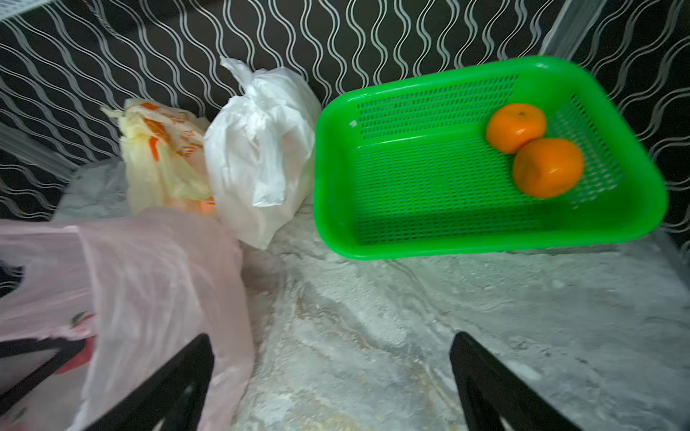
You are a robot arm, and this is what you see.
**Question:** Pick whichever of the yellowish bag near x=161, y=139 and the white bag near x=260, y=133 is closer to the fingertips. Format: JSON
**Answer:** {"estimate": "white bag"}

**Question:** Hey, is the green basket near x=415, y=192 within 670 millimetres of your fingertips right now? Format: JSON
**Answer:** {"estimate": true}

